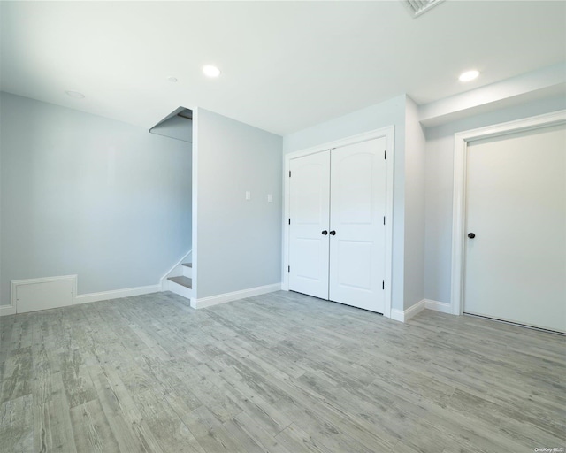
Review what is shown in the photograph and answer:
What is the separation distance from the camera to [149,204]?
3834mm

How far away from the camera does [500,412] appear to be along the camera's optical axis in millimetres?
1372

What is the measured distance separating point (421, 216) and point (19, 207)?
4.72 meters

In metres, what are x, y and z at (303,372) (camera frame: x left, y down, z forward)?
(-0.15, 1.02, 1.75)

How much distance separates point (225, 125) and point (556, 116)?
3.50 metres

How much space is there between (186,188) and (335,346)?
343cm

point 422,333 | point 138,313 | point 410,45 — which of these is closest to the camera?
point 410,45

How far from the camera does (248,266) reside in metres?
3.60

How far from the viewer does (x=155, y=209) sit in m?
3.90

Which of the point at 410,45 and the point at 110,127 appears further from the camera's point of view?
the point at 110,127

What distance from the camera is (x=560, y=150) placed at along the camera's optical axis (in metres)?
2.43

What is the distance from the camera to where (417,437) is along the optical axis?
121cm

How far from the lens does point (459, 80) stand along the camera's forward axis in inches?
94.7

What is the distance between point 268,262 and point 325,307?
1129 millimetres

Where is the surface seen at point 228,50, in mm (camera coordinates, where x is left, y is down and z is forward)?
(443, -1430, 2035)

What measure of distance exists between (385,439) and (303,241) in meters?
2.67

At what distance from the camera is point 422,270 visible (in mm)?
3080

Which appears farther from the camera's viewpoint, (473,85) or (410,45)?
(473,85)

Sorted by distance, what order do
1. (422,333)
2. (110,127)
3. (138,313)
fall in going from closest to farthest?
1. (422,333)
2. (138,313)
3. (110,127)

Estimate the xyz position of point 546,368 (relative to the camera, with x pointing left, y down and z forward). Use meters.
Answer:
(-1.91, 1.03, 1.81)

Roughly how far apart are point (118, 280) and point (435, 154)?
4.55 meters

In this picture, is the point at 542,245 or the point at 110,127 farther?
the point at 110,127

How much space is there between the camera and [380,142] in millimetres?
2877
